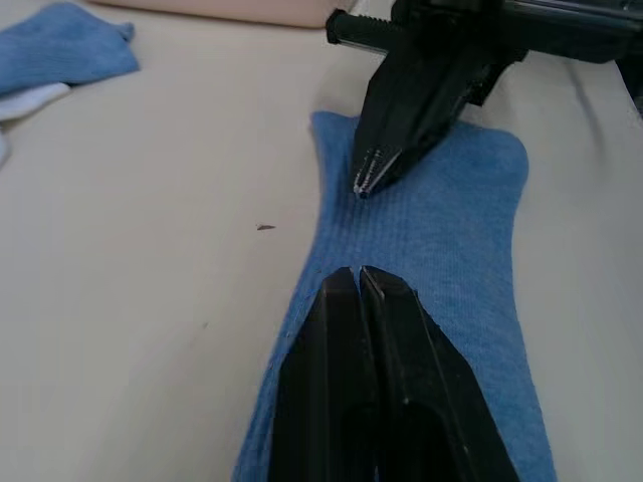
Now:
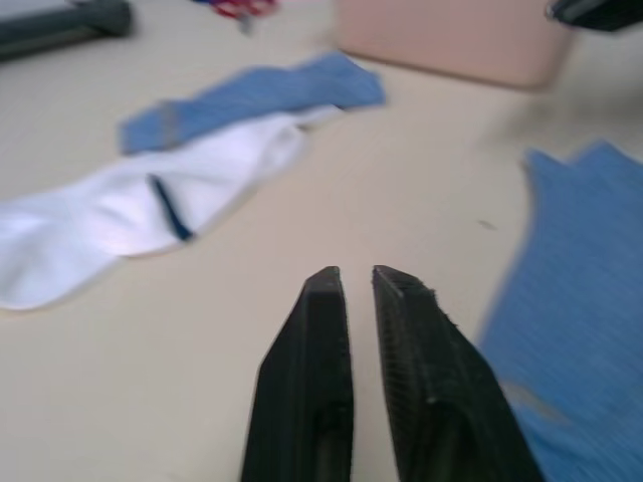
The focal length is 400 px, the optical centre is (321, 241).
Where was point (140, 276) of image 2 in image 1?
out of view
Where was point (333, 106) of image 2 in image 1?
[58, 84]
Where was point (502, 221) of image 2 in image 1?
[281, 219]
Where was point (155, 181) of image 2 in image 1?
out of view
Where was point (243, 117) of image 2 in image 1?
out of view
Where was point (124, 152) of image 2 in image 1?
out of view
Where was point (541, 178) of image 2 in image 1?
[327, 147]
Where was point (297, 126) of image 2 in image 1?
out of view
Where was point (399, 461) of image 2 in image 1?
on the gripper
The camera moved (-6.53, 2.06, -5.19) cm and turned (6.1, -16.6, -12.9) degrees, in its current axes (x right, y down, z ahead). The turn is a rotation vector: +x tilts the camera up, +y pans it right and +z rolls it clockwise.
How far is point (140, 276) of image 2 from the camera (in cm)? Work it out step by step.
Match in image 1: out of view, so can't triangulate
Depth by eye ≈ 17.6 cm
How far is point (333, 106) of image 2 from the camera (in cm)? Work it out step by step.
Match in image 1: (58, 84)
Lens distortion: small
Corrected for the turn = (58, 84) rotated by (-6.1, 16.6, 12.9) degrees = (236, 112)
Shift in x = 236 - 333 = -97 px
Pixels from centre = 236 - 321 = -85 px
Depth = (focal length · move right - pixels from centre · move ahead) / shift = (400 · (-6.53) - (-85) · (-5.19)) / (-97) = (-2612 - 441.15) / (-97) = -3053.15 / (-97) = 31.5 cm
